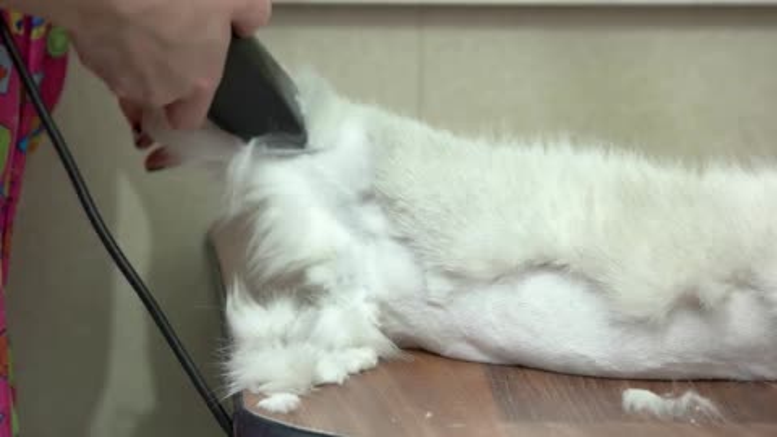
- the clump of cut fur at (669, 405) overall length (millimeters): 56
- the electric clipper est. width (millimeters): 54
